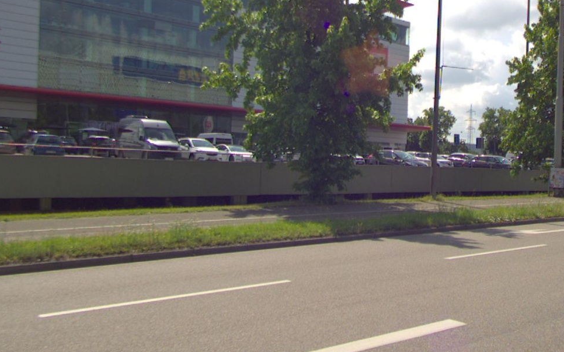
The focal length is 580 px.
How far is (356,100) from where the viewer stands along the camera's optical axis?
17.7 meters

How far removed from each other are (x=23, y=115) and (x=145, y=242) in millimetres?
64202

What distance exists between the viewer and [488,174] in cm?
3175

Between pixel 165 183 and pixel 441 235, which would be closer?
pixel 441 235

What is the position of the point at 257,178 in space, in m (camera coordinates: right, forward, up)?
(-0.92, 23.33, -0.09)

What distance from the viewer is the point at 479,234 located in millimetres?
12368

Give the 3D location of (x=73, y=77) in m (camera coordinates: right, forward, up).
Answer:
(-23.88, 71.31, 11.14)

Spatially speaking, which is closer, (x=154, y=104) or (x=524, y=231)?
(x=524, y=231)

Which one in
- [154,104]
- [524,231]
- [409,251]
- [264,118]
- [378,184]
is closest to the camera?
[409,251]

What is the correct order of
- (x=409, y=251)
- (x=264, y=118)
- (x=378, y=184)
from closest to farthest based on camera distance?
(x=409, y=251) < (x=264, y=118) < (x=378, y=184)

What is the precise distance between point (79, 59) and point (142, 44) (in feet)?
26.0

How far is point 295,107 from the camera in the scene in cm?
1674

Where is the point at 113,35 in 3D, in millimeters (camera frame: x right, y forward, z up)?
(-20006, 73128, 16340)

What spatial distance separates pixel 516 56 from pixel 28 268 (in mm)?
27462

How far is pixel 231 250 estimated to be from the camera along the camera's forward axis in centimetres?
1038

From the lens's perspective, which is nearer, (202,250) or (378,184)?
(202,250)

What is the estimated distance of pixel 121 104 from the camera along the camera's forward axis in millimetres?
70859

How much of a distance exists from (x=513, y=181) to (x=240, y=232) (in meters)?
26.6

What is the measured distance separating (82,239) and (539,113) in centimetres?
2395

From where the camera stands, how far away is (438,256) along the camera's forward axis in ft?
31.3

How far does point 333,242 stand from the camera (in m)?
11.3

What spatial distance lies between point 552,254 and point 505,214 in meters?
5.57

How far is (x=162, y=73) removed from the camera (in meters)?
76.8
